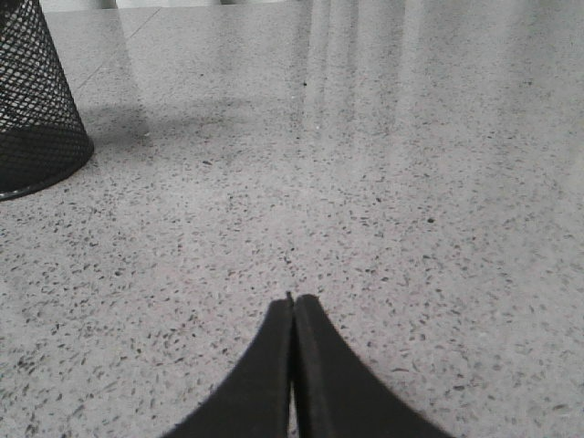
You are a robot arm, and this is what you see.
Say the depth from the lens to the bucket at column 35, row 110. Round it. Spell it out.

twenty-four centimetres

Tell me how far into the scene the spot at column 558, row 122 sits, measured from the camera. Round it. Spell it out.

twenty-seven centimetres

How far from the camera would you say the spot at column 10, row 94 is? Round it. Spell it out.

twenty-three centimetres

